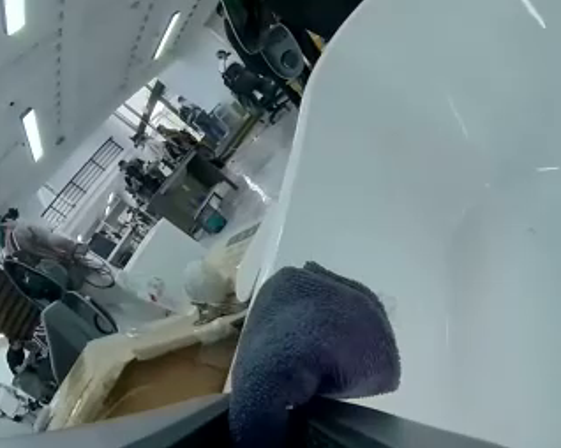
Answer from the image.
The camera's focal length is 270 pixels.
1. Tell me the distance from the camera to the cloth at (307, 330).
3.3 inches
2. Point (246, 217) vs point (157, 256): how much deeper into the scene is the first?
18.1 inches
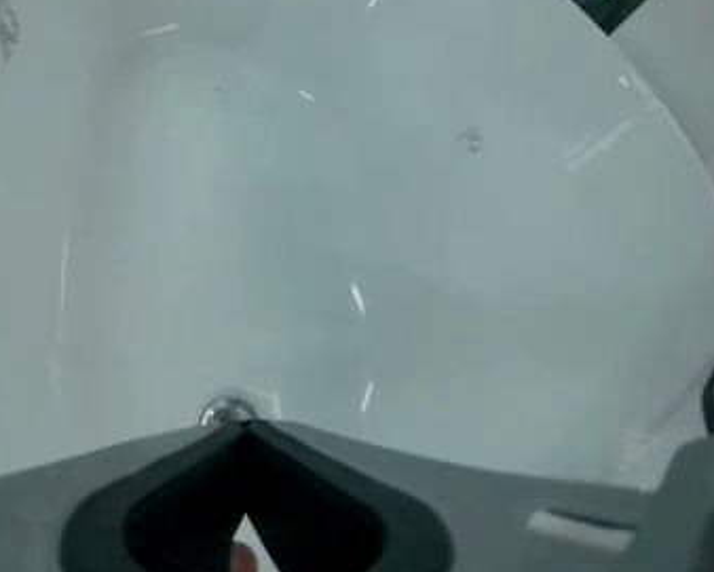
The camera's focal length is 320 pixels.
3. Tell me the distance from the camera to point (322, 342).
15.5 inches
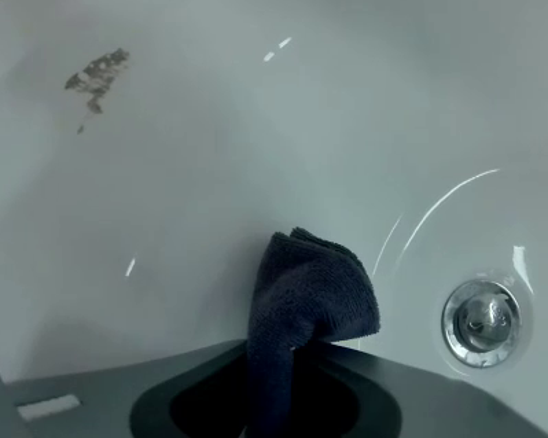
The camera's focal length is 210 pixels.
4. Tell me the distance from the camera to point (276, 360).
3.0 inches
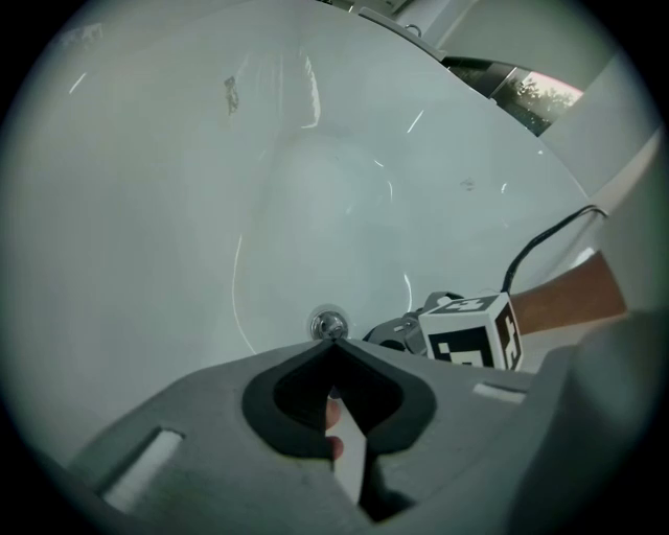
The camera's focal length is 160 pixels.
5. Tell me the distance from the camera to point (352, 324).
11.5 inches
